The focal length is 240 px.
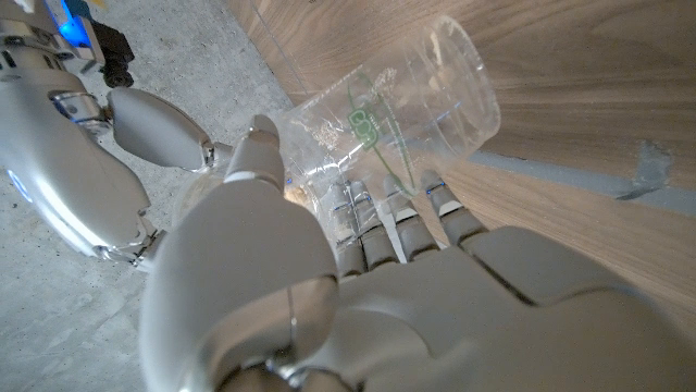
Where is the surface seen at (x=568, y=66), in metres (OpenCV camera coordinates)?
(0.136, -0.075, 0.146)

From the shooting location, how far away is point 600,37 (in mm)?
127

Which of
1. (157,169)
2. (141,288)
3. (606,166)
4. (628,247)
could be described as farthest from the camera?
(141,288)

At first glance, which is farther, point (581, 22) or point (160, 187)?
point (160, 187)

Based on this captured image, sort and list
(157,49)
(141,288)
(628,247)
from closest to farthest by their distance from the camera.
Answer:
(628,247) → (157,49) → (141,288)

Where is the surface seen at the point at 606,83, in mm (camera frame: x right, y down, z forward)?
(149, -62, 137)

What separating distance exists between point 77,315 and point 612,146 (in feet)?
3.960

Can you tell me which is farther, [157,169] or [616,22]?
[157,169]

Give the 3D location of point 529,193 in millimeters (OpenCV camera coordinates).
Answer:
(181, -8, 236)

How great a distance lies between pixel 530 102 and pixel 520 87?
13 millimetres

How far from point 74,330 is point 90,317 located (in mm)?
56

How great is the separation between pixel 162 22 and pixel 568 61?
843mm

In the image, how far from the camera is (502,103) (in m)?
0.196

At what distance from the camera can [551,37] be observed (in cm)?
14.4

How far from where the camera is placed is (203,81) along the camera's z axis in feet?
2.273

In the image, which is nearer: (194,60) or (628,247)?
(628,247)

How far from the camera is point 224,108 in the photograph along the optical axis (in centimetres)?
73.4

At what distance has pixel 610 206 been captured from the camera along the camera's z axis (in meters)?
0.180

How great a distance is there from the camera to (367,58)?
0.304 m

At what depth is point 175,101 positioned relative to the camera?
0.681 m

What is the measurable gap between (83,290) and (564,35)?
3.740ft

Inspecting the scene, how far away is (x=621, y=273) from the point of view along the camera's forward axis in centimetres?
21.1

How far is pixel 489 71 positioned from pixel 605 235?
6.18 inches
